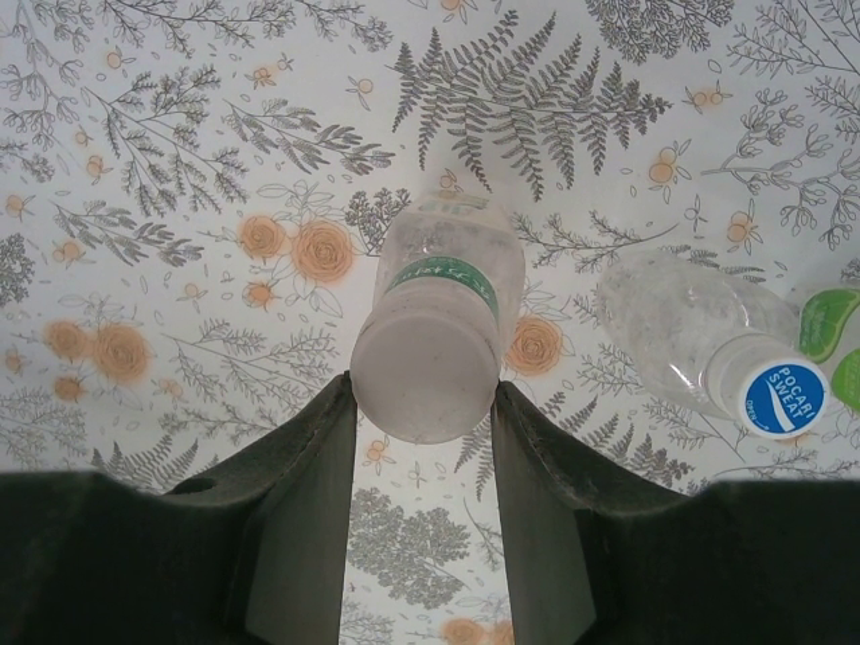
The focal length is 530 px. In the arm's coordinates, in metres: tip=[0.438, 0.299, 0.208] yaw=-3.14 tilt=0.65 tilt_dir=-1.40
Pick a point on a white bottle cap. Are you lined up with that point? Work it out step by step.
White bottle cap: pixel (423, 370)
Going straight down, the gripper lands at: (426, 388)
Offset right in the picture ≈ 0.001 m
Offset up in the picture ≈ 0.010 m
Picture right, in the arm's axes = (cos(yaw), sin(yaw)) = (cos(-3.14), sin(-3.14)) = (-1.000, -0.002)
Picture up, in the arm's axes = (-sin(yaw), cos(yaw)) = (0.002, -1.000)
Move = offset right * picture right + offset up * picture up = 0.001 * (-1.000, -0.002) + 0.010 * (0.002, -1.000) = (-0.001, -0.010) m
Target = tip + move = (0.438, 0.299) + (-0.001, -0.010) = (0.437, 0.289) m
Length of the move = sqrt((-0.001)^2 + (-0.010)^2) = 0.010 m
Lined up (within 0.02 m)? 0.010 < 0.02, so yes
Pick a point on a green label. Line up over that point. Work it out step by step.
Green label: pixel (452, 276)
Going straight down, the gripper lands at: (426, 388)
Offset right in the picture ≈ 0.005 m
Offset up in the picture ≈ 0.029 m
Picture right, in the arm's axes = (cos(yaw), sin(yaw)) = (cos(-3.14), sin(-3.14)) = (-1.000, -0.002)
Picture up, in the arm's axes = (-sin(yaw), cos(yaw)) = (0.002, -1.000)
Move = offset right * picture right + offset up * picture up = 0.005 * (-1.000, -0.002) + 0.029 * (0.002, -1.000) = (-0.005, -0.029) m
Target = tip + move = (0.438, 0.299) + (-0.005, -0.029) = (0.433, 0.270) m
Length of the move = sqrt((-0.005)^2 + (-0.029)^2) = 0.029 m
Lined up to begin with (within 0.02 m)? 0.029 >= 0.02, so no
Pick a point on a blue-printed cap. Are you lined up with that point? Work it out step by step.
Blue-printed cap: pixel (782, 397)
Going straight down, the gripper lands at: (426, 388)
Offset right in the picture ≈ 0.113 m
Offset up in the picture ≈ -0.010 m
Picture right, in the arm's axes = (cos(yaw), sin(yaw)) = (cos(-3.14), sin(-3.14)) = (-1.000, -0.002)
Picture up, in the arm's axes = (-sin(yaw), cos(yaw)) = (0.002, -1.000)
Move = offset right * picture right + offset up * picture up = 0.113 * (-1.000, -0.002) + (-0.010) * (0.002, -1.000) = (-0.113, 0.010) m
Target = tip + move = (0.438, 0.299) + (-0.113, 0.010) = (0.325, 0.309) m
Length of the move = sqrt((-0.113)^2 + 0.010^2) = 0.113 m
Lined up (within 0.02 m)? 0.113 >= 0.02, so no
